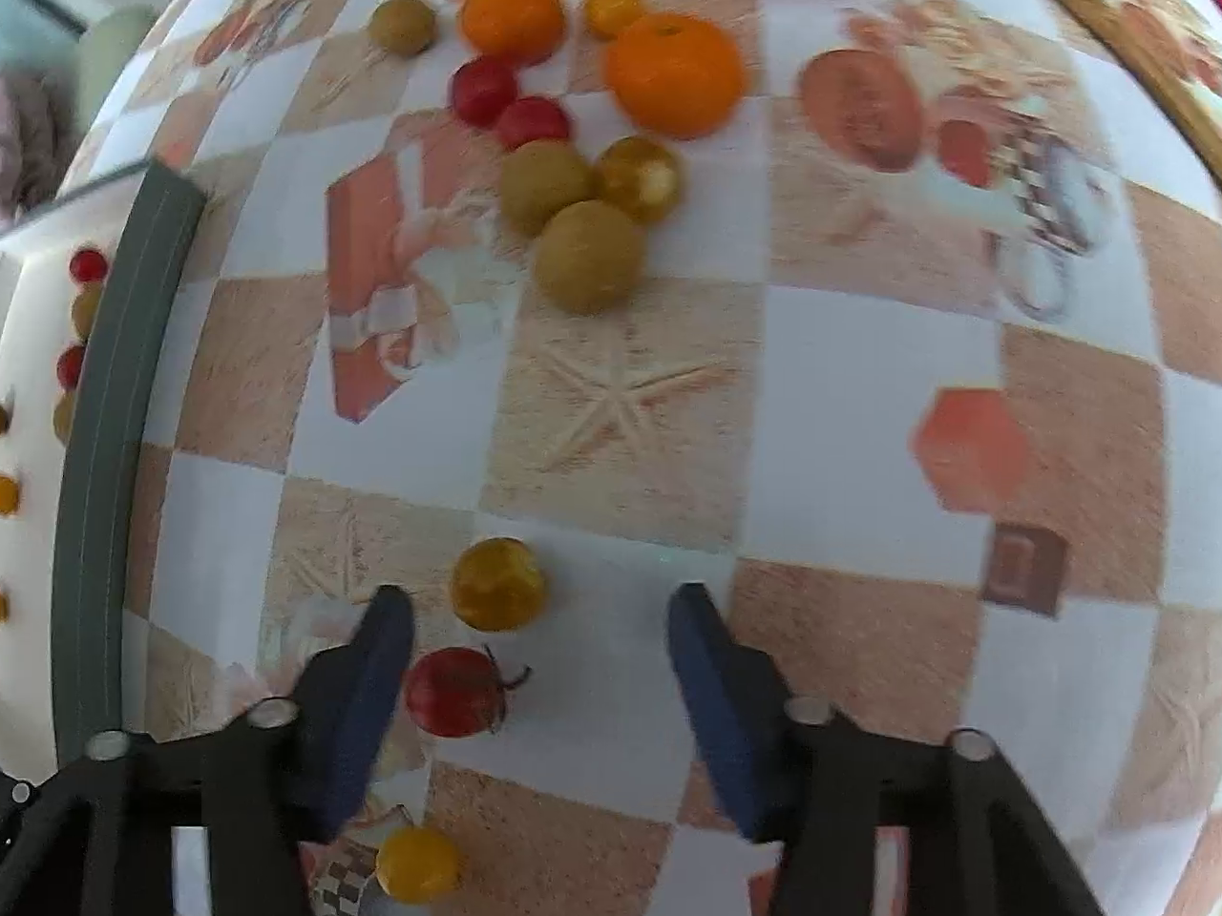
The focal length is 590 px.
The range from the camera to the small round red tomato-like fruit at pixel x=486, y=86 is 15 cm.
